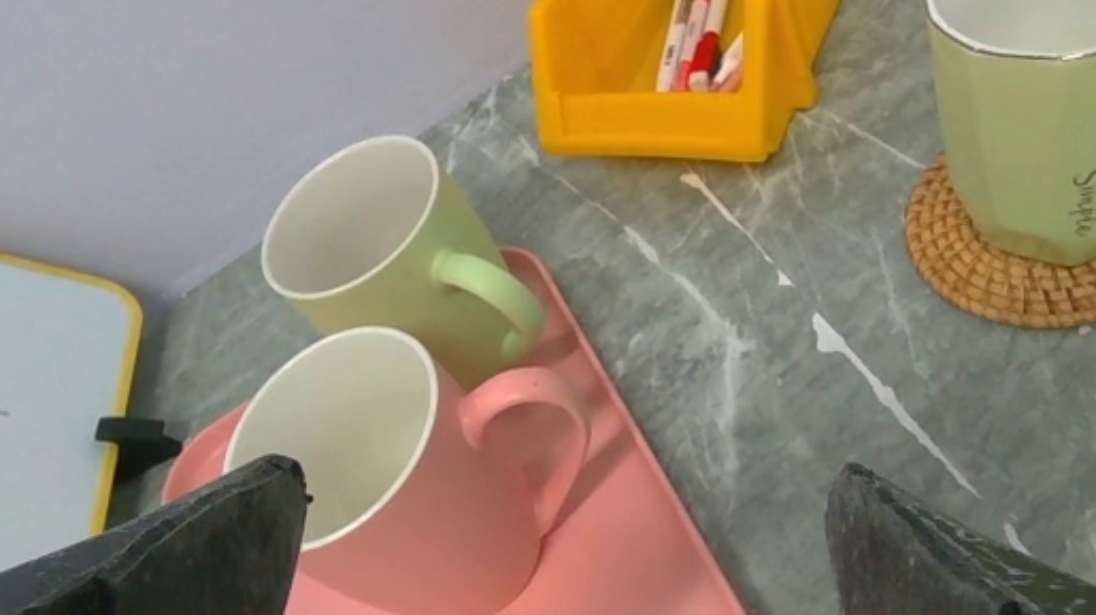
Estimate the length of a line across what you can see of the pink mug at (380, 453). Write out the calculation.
Actual size ≈ 11.7 cm
Endpoints: (255, 396), (548, 529)
Size in the image = √((548 − 255)² + (529 − 396)²) = 322 px
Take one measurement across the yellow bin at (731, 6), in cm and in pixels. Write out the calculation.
Actual size ≈ 14.8 cm
Endpoints: (535, 6), (837, 6)
Size in the image = 837 − 535 = 302 px
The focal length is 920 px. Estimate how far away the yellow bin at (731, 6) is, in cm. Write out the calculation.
Distance from the camera = focal length × actual size / size in the image = 920 × 14.8 / 302 = 45.1 cm
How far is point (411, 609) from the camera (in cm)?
32.1
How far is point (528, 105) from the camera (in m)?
0.529
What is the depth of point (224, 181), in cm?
53.8
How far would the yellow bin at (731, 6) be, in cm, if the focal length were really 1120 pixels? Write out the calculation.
Distance from the camera = focal length × actual size / size in the image = 1120 × 14.8 / 302 = 54.9 cm
